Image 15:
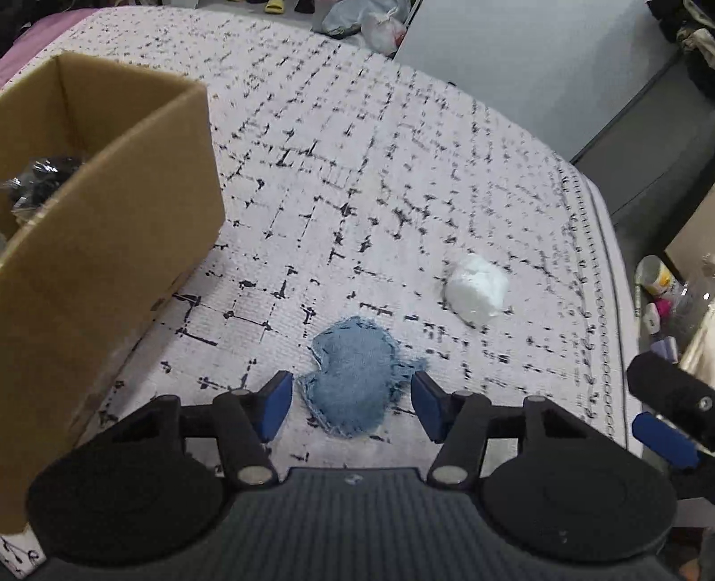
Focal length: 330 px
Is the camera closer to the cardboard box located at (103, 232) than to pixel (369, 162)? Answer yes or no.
yes
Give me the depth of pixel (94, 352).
9.8 cm
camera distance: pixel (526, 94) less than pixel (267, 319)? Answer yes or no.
no
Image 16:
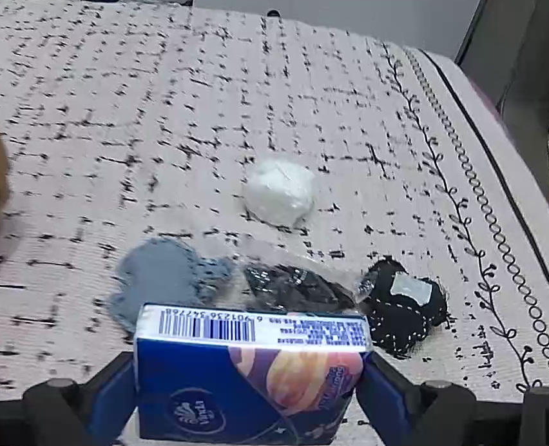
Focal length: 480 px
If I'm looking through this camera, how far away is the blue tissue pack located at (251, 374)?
12.8 cm
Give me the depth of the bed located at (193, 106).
39.0 cm
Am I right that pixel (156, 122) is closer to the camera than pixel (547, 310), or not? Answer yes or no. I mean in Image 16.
no
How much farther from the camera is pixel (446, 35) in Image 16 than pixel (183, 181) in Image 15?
136.8 cm
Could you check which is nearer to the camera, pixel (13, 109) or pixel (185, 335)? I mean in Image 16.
pixel (185, 335)
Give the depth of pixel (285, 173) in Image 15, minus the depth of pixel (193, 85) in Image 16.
-18.4 cm
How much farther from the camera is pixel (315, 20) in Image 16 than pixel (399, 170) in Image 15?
118.8 cm
